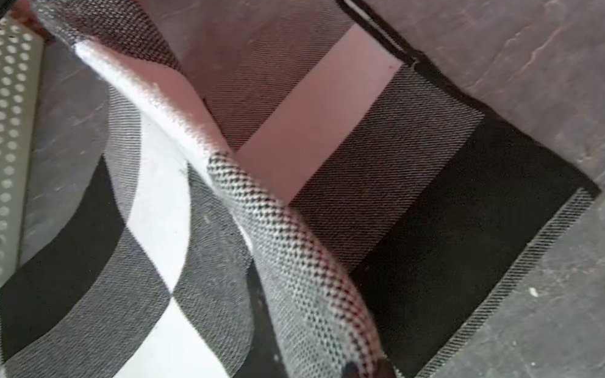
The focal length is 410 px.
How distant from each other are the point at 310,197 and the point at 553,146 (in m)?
0.19

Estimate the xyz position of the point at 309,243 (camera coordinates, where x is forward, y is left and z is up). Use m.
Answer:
(0.109, -0.003, -0.013)

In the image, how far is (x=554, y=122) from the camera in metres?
0.27

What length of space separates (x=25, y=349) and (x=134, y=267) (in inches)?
5.61

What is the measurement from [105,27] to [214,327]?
0.690 ft

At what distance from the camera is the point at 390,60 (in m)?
0.35

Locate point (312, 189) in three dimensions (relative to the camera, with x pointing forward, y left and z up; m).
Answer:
(0.351, -0.011, 0.001)

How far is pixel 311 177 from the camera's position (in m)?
0.35

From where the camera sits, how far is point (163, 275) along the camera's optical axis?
365 mm

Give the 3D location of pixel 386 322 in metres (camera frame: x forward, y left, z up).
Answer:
(0.295, -0.062, -0.088)

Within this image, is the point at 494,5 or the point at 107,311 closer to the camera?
the point at 494,5

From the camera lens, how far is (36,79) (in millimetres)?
570

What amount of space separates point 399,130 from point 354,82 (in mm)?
63

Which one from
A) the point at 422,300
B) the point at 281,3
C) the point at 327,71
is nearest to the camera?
the point at 422,300

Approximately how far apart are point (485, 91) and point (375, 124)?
92 mm

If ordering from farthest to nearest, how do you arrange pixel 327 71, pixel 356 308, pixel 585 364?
pixel 327 71 → pixel 585 364 → pixel 356 308

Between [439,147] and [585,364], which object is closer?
[585,364]

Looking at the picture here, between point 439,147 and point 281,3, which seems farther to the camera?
point 281,3

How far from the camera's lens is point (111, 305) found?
0.40m

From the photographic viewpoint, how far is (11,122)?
52.3 cm

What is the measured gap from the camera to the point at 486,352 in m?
0.26

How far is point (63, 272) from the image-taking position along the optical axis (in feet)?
1.45

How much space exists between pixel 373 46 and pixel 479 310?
0.23 m
